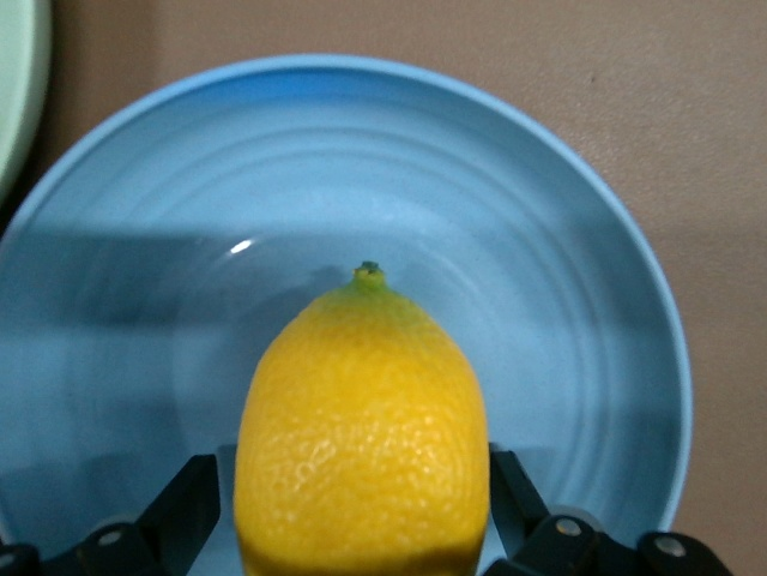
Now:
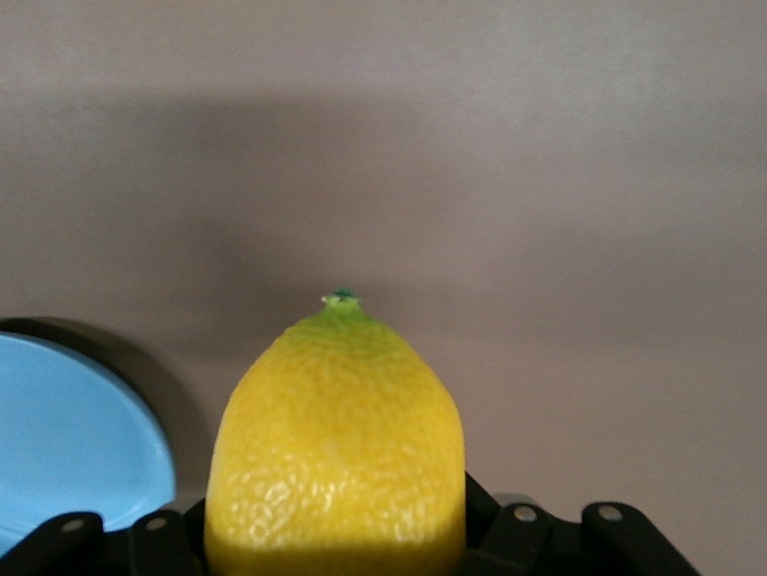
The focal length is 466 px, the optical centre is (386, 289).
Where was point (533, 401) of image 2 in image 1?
out of view
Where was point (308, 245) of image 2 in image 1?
out of view
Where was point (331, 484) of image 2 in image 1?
moved
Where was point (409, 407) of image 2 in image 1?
moved
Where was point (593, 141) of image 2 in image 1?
out of view
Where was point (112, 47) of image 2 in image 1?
out of view
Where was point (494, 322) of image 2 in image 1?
out of view
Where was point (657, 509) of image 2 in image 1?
out of view
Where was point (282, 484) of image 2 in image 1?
moved
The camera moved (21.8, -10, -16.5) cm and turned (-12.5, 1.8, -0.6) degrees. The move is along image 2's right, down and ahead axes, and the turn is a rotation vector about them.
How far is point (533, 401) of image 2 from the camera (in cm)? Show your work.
In image 1: out of view, so can't triangulate
Estimated depth ~ 31.0 cm
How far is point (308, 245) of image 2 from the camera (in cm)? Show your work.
In image 1: out of view, so can't triangulate
Estimated depth ~ 27.0 cm
